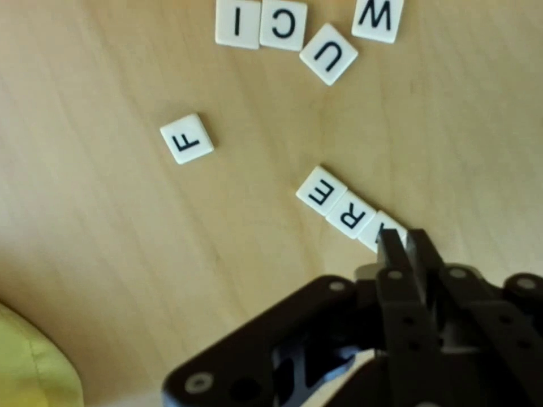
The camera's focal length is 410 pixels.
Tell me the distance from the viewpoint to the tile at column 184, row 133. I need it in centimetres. ~19.1 centimetres
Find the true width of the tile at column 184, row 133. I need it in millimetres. ~19 millimetres
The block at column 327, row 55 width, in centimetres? ~1.9 centimetres
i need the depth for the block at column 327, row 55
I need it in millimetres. ~177 millimetres
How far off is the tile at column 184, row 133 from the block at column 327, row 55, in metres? ~0.074 metres
